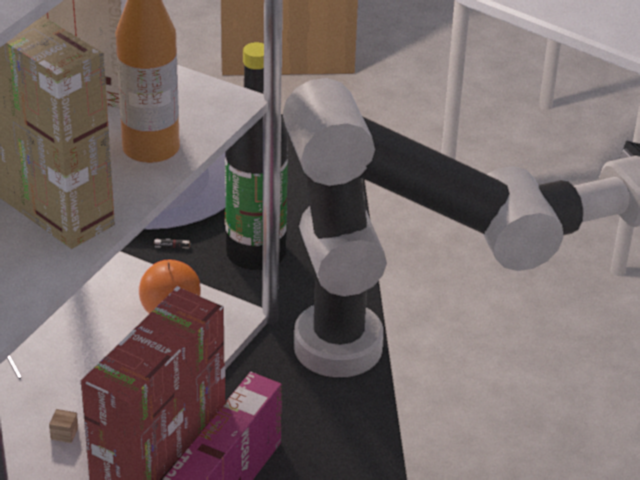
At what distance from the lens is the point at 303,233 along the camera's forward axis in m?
1.905

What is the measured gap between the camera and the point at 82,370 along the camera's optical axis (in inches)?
76.33

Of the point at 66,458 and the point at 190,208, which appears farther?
the point at 190,208

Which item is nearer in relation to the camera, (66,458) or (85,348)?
(66,458)

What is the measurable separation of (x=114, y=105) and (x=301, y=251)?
1.362 feet

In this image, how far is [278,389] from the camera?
181.3 cm

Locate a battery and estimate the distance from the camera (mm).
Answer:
(172, 243), 2127 mm

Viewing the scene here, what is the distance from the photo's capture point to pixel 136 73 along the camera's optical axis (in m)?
1.665

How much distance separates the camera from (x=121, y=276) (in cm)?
207.0

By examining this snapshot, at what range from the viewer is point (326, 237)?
72.93 inches

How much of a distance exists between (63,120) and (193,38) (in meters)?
2.165

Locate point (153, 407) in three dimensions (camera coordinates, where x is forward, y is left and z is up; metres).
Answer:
(1.656, 0.164, -0.165)

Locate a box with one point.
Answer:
(155, 390)

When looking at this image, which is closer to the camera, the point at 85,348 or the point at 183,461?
the point at 183,461

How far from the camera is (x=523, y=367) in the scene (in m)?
2.882

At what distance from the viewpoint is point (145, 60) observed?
1654 millimetres

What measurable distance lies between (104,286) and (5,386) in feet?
0.661

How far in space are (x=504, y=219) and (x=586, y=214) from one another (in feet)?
0.402

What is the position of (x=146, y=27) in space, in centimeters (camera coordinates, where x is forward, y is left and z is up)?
(163.9, 16.9, 20.7)
